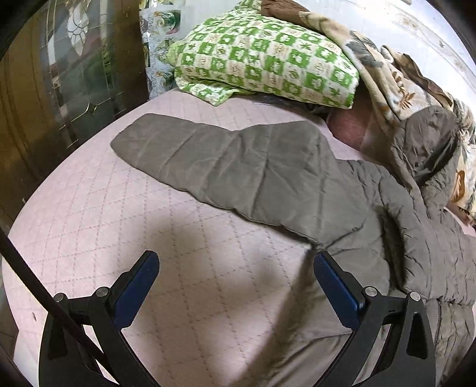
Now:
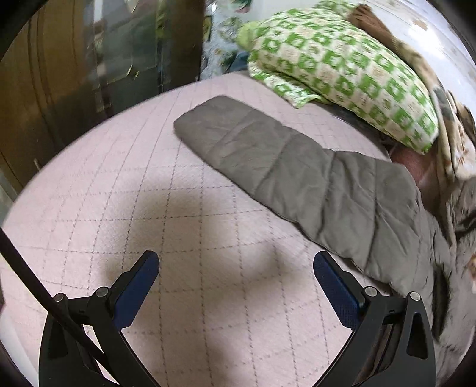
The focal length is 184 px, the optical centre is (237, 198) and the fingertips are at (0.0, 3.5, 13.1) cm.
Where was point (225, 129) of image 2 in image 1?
[143, 139]
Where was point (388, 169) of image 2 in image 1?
[284, 128]
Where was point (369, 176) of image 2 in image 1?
[265, 140]
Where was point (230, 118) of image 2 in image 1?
[148, 130]
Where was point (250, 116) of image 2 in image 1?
[164, 124]
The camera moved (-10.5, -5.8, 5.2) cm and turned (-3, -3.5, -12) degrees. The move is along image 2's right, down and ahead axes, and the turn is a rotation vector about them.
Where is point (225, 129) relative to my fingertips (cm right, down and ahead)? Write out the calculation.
Match in image 1: (143, 139)
Lens distortion: too large to triangulate
Estimated depth ~ 22.8 cm
Right of the camera ~ -1.6 cm
Down from the camera ~ -9.0 cm
Offset = (right, down, depth) - fingertips = (-1.6, -9.0, 22.8) - (0.0, 3.5, 13.1) = (-1.6, -12.5, 9.7) cm
Between the fingers? no
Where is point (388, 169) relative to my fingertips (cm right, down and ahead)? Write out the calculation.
Match in image 1: (284, 128)
Lens distortion: too large to triangulate
Estimated depth ~ 19.2 cm
Right of the camera ~ 21.4 cm
Down from the camera ~ -4.1 cm
Offset = (right, down, depth) - fingertips = (21.4, -4.1, 19.2) - (0.0, 3.5, 13.1) = (21.4, -7.6, 6.1) cm
Between the fingers? no
